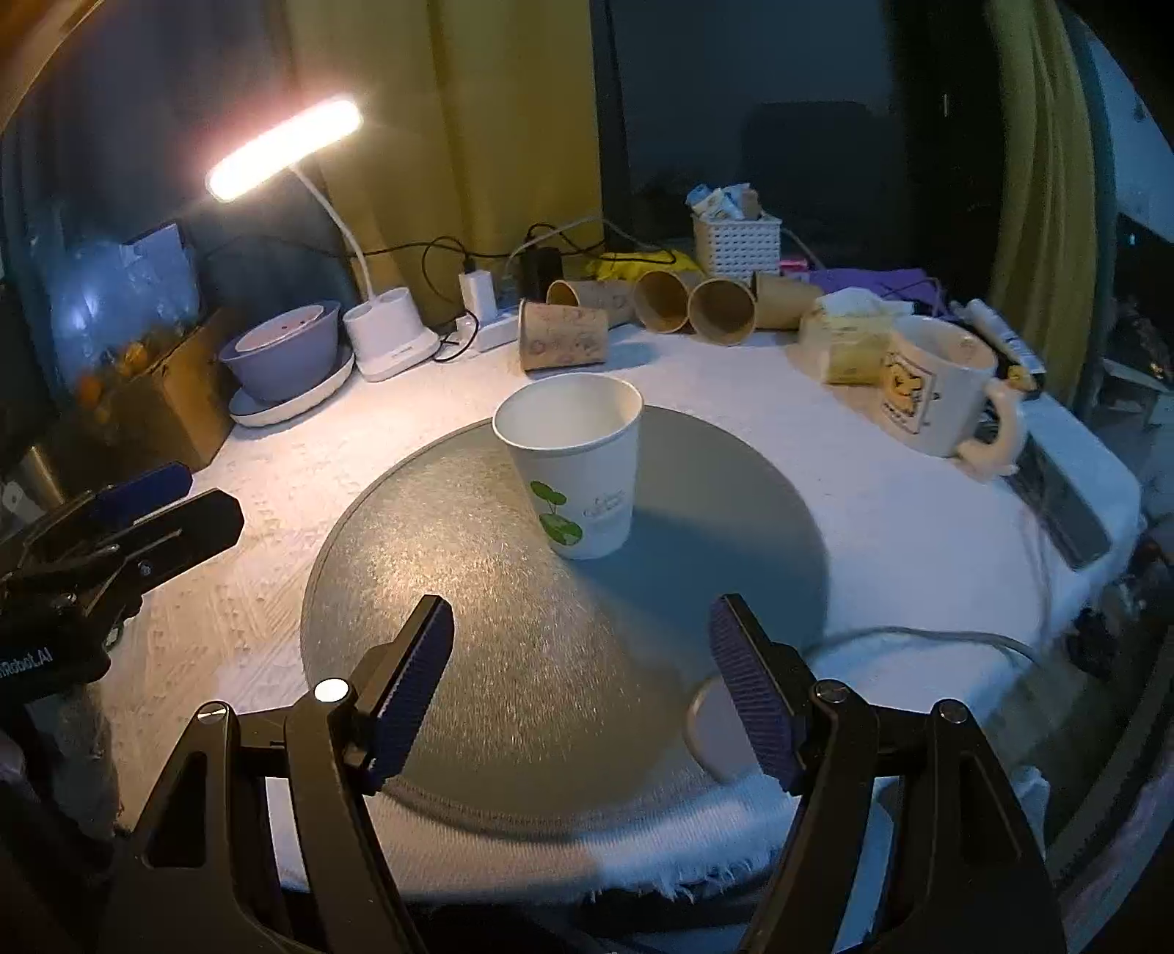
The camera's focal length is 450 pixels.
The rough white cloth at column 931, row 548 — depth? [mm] 215 mm.
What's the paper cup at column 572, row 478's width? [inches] 2.3 in.
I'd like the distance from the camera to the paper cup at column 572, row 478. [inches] 8.0 in.
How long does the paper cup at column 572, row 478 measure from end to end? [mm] 96 mm.
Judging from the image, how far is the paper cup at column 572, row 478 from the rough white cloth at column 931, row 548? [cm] 22.5 cm.
